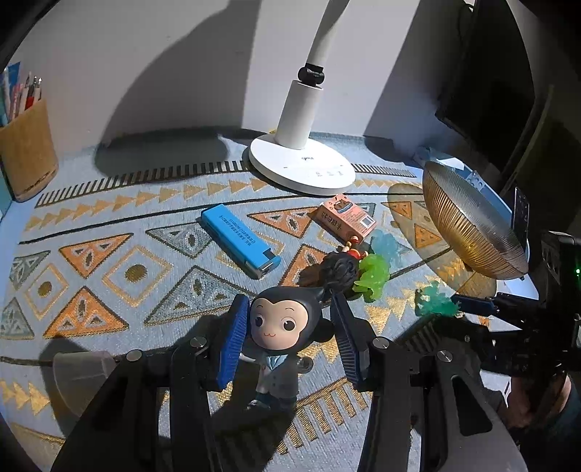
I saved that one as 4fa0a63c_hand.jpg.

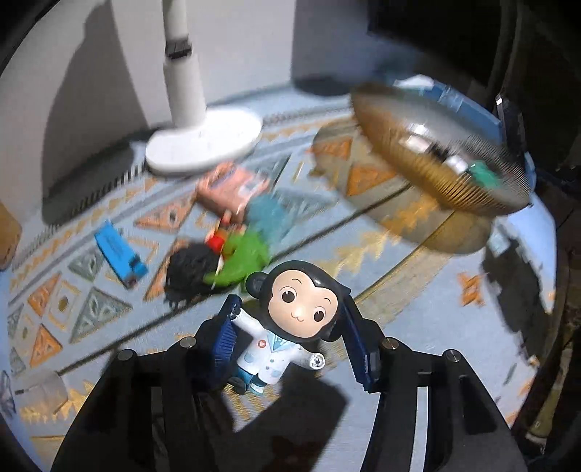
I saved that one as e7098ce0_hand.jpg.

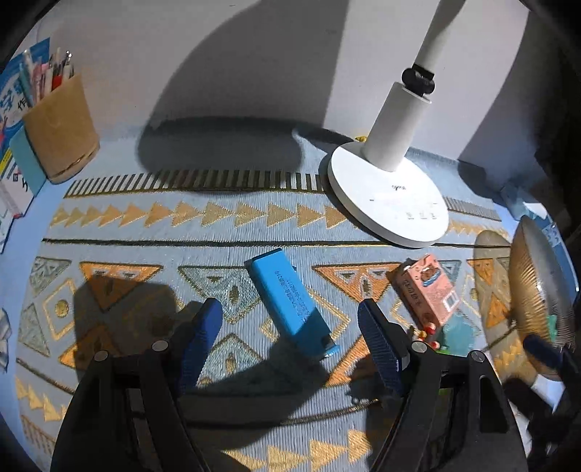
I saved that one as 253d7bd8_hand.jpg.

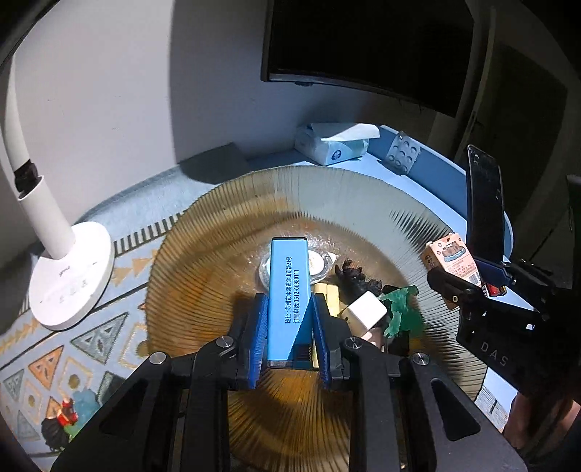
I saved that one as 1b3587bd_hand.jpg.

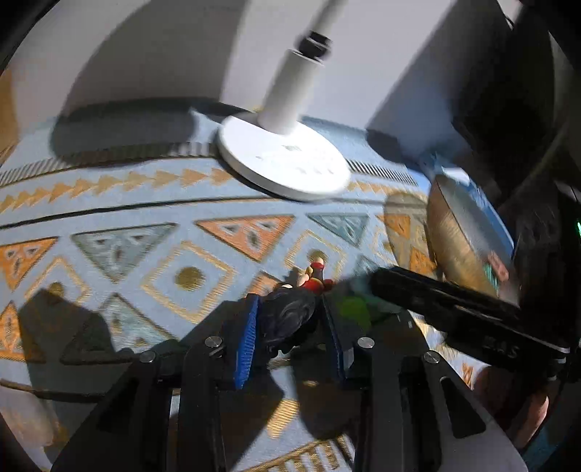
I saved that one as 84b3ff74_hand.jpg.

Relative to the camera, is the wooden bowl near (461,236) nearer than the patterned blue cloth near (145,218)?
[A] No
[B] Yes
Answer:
[A] No
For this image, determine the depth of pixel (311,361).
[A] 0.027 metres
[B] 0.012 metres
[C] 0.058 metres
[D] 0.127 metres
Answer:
[D] 0.127 metres
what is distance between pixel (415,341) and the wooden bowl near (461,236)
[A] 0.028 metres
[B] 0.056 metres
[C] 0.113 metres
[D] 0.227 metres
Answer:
[C] 0.113 metres
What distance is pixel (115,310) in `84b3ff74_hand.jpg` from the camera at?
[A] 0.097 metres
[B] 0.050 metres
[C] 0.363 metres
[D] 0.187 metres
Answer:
[A] 0.097 metres
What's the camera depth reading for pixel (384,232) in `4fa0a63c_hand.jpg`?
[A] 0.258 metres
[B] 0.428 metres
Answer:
[A] 0.258 metres
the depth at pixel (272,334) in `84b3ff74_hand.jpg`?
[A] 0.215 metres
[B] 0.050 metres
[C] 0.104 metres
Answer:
[C] 0.104 metres
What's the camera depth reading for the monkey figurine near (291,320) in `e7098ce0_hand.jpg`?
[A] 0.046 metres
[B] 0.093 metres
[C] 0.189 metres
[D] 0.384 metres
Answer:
[B] 0.093 metres
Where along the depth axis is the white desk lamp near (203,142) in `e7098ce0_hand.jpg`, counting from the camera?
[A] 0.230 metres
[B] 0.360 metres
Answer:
[A] 0.230 metres
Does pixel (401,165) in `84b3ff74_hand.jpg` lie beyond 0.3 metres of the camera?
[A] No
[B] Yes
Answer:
[B] Yes
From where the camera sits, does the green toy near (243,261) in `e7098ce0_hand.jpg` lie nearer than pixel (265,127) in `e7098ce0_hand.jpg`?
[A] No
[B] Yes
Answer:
[B] Yes
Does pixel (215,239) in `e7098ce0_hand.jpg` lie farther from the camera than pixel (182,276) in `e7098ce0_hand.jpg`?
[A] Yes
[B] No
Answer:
[A] Yes
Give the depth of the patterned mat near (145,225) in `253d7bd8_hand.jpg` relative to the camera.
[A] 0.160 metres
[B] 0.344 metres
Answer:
[A] 0.160 metres
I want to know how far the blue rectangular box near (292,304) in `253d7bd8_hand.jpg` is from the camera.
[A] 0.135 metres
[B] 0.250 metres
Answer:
[A] 0.135 metres
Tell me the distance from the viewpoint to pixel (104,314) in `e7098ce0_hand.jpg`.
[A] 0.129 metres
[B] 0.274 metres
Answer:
[A] 0.129 metres
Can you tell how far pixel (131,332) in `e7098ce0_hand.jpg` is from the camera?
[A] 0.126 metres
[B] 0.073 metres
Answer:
[A] 0.126 metres
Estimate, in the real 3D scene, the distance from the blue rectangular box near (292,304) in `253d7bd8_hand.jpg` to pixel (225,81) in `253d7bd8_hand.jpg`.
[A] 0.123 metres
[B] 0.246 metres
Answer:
[B] 0.246 metres
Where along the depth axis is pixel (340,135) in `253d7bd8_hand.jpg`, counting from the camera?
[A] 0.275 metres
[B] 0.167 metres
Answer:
[A] 0.275 metres
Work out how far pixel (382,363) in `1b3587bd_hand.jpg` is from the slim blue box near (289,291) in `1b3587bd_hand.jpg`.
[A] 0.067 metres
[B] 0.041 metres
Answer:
[A] 0.067 metres
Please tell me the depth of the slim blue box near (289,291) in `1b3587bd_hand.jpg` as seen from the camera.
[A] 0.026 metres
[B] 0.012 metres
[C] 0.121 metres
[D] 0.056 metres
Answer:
[C] 0.121 metres
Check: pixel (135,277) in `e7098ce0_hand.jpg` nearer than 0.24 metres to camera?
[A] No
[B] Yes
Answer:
[B] Yes
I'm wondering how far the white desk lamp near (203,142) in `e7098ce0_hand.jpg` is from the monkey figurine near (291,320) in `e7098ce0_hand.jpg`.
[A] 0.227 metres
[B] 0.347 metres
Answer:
[A] 0.227 metres
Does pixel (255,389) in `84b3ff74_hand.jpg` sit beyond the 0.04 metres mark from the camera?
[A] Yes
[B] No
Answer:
[A] Yes
